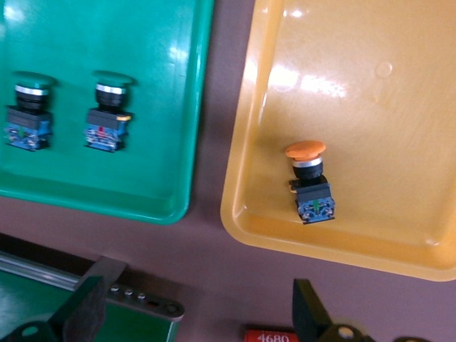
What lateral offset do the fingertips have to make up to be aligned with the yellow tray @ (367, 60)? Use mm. right by 152 millimeters
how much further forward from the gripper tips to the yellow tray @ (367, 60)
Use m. 0.161 meters
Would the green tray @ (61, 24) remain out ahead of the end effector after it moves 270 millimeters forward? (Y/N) N
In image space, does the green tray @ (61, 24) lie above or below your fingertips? above
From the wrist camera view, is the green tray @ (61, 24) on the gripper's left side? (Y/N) Y
